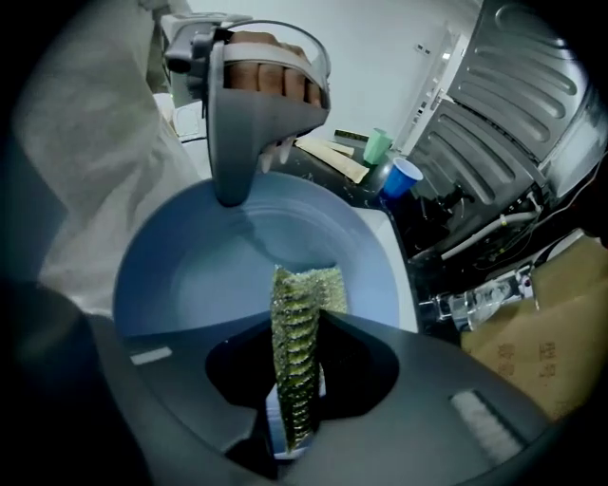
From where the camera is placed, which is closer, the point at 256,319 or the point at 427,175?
the point at 256,319

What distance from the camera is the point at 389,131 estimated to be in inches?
60.70

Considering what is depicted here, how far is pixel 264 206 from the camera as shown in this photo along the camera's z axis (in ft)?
0.41

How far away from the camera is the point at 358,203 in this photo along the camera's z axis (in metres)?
0.28

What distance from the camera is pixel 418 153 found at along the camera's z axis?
518 millimetres

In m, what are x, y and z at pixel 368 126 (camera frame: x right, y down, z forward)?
(0.787, -1.477, 1.526)

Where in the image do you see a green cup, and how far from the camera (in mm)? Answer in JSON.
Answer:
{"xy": [377, 145], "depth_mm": 321}

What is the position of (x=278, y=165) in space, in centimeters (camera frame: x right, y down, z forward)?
(-6.9, -17.0, 30.9)

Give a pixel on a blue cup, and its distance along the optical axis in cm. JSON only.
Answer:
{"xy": [405, 178], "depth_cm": 25.2}

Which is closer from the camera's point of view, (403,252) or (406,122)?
(403,252)

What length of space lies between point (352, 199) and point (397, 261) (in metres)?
0.15

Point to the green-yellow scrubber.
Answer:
[295, 380]

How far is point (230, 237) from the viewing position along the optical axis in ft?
0.38

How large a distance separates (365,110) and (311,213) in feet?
6.86

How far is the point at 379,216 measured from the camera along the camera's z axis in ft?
0.94

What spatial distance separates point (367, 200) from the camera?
29.3cm

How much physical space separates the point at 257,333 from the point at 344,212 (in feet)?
0.42

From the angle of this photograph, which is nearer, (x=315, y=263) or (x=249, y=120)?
(x=249, y=120)

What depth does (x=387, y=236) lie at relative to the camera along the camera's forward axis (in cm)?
26.5

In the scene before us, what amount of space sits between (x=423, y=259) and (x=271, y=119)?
321 mm
